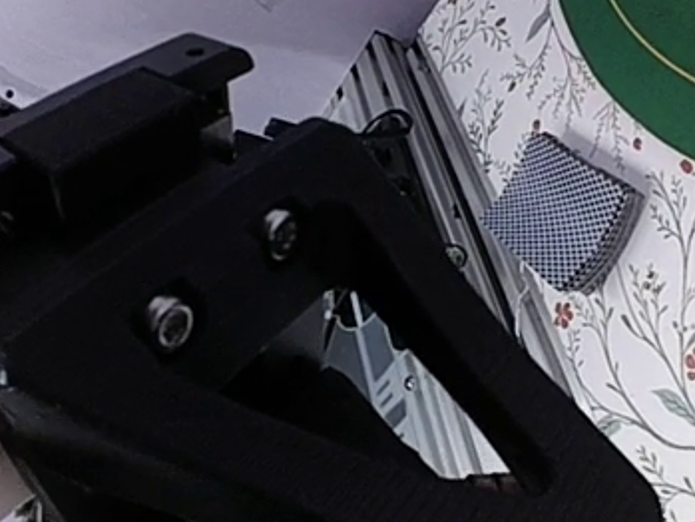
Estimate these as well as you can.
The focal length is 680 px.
From where the camera stands, is the spot at pixel (532,250) or the spot at pixel (210,236) closer? Tell me briefly.
=> the spot at pixel (210,236)
Is the spot at pixel (662,236) nearer to the point the photo was taken from than the spot at pixel (522,0)? Return a boolean.
=> true
Which is nearest the camera out of the spot at pixel (427,114) and the spot at pixel (383,222)? Answer in a sentence.
=> The spot at pixel (383,222) is closer to the camera.
